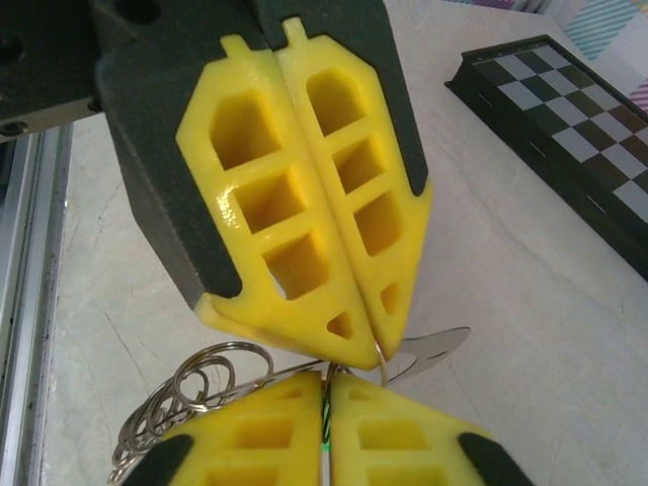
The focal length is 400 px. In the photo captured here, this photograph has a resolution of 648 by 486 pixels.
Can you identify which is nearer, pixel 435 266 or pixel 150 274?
pixel 150 274

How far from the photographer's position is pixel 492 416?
0.27m

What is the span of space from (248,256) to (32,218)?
286 millimetres

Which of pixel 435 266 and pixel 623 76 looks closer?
pixel 435 266

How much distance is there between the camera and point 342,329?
0.08 meters

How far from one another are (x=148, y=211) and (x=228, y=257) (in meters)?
0.02

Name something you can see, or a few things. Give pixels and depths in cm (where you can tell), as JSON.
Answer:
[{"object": "key", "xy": [326, 430]}, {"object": "keyring", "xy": [380, 349]}, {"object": "black-and-white checkerboard", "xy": [567, 112], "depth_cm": 43.7}]

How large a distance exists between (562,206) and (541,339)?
16.9 centimetres

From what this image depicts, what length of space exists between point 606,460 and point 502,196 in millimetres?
234

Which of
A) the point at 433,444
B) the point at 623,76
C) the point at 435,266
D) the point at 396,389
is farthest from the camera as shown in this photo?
the point at 623,76

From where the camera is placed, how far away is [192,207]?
0.192 feet

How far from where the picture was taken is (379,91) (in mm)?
74

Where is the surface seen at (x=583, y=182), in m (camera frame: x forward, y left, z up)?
(0.393, -0.263, 0.061)

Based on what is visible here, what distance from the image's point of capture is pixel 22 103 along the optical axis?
0.248 feet

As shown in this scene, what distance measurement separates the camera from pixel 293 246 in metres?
0.07

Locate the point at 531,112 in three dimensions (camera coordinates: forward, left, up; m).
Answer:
(0.418, -0.224, 0.139)

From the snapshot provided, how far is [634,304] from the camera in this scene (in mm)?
361

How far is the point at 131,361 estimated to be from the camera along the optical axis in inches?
9.38
